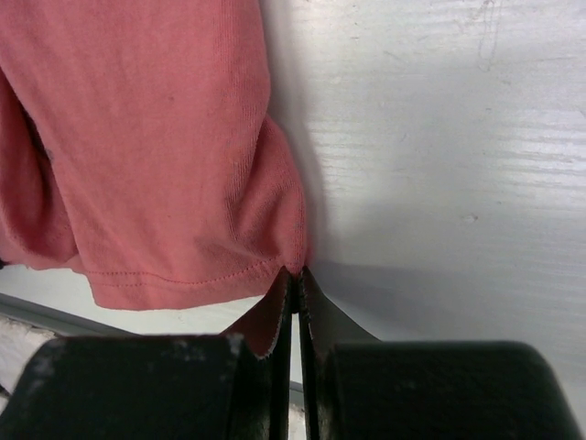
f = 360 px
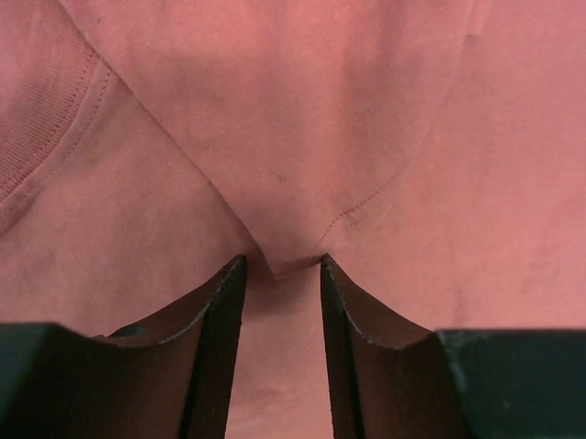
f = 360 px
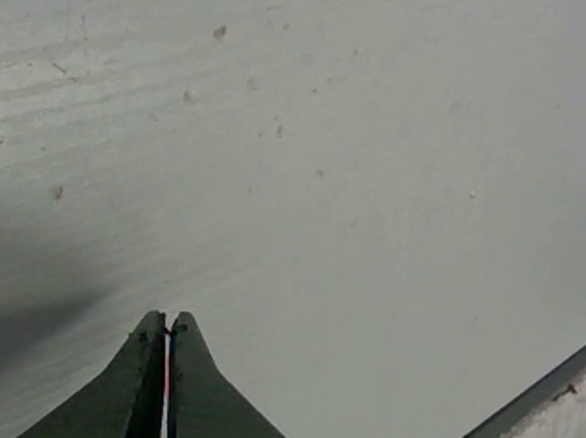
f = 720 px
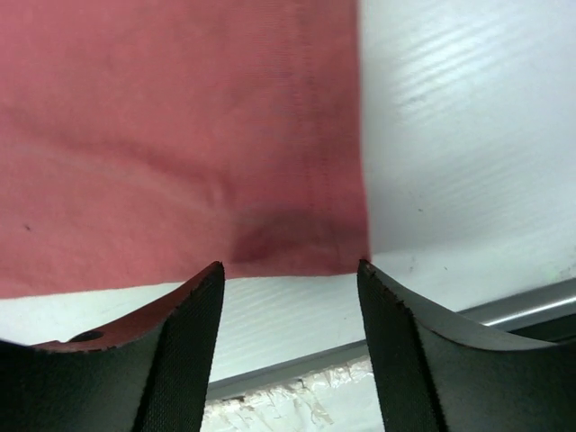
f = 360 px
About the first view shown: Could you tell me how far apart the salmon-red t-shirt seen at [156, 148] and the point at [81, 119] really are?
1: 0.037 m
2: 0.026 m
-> 1
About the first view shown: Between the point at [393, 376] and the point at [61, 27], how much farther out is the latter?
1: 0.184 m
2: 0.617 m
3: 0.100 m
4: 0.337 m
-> 3
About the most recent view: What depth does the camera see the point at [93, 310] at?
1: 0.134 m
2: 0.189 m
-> 2
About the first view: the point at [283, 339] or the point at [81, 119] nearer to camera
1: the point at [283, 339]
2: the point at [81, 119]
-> 1
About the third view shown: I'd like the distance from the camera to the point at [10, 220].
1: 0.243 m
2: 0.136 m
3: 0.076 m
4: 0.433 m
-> 2
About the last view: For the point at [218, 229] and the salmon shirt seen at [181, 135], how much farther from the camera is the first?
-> 0.021 m.
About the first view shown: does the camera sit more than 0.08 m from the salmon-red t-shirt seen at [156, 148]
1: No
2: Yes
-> 2
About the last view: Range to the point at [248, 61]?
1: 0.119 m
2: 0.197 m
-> 1
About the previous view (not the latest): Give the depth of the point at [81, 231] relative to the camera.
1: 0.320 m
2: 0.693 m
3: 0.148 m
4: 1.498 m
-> 3
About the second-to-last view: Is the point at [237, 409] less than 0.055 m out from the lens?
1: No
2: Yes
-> 1
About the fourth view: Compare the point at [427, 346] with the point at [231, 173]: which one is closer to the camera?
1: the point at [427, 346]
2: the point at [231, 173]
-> 1
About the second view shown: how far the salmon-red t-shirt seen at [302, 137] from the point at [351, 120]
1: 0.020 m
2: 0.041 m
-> 1
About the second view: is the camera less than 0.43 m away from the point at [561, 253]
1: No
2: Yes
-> 2
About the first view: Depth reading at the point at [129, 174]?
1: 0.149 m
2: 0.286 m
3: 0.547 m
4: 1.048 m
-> 1
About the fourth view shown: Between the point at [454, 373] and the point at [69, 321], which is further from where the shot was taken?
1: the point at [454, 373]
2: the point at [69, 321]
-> 2
